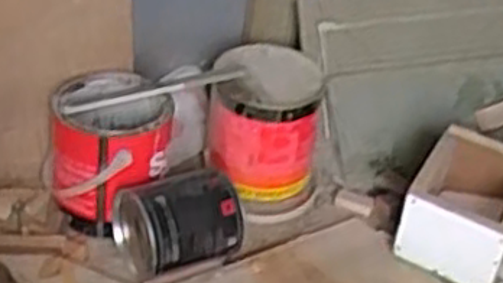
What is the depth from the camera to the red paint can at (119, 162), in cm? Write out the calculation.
Opposite edges: (107, 70), (107, 235)
Real size across the view ≈ 21.2 cm
Apparent size = 235 − 70 = 165 px
Focal length ≈ 930 px
Distance = focal length × real size / apparent size = 930 × 21.2 / 165 = 119.5 cm
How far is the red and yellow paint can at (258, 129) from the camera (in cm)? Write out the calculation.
Opposite edges: (265, 42), (256, 215)
Real size across the view ≈ 23.5 cm
Apparent size = √((265 − 256)² + (215 − 42)²) = 173 px
Distance = focal length × real size / apparent size = 930 × 23.5 / 173 = 126.3 cm
